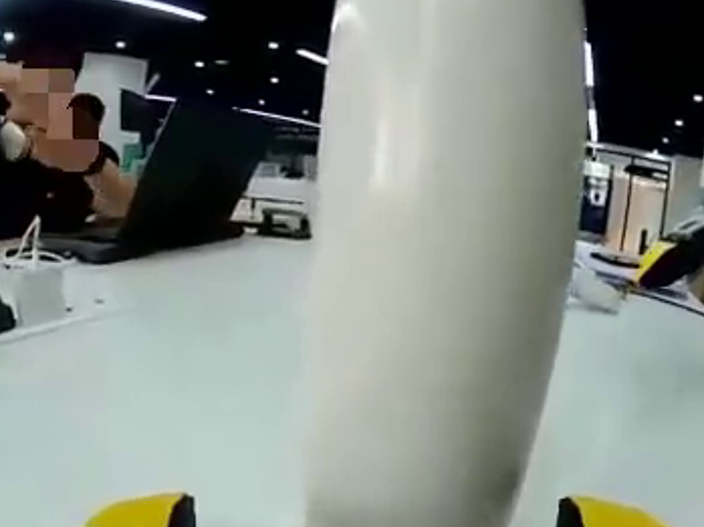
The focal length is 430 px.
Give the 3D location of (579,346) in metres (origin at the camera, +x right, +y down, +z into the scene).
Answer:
(0.195, 0.069, 0.324)

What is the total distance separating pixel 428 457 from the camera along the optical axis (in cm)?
8.3

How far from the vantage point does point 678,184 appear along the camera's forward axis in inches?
172.68

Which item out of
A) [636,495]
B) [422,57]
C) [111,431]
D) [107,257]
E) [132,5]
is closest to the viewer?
[422,57]

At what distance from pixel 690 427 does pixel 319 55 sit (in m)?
5.839

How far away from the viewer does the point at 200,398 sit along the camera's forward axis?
0.205 metres

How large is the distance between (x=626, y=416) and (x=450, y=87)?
0.227 m

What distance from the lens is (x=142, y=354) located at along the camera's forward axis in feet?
0.830

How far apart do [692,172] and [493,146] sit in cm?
622.5

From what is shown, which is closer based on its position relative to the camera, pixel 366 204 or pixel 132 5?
pixel 366 204

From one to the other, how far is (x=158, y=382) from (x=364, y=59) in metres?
0.209

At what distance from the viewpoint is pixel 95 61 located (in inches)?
169.63

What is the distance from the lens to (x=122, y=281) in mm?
429

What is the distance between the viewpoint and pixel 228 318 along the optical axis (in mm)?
338

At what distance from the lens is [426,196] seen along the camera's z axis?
0.074 m

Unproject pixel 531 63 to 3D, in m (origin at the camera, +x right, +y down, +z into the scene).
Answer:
(0.033, -0.039, 0.069)

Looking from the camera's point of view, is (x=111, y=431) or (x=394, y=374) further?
(x=111, y=431)

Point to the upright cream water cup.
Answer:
(444,206)
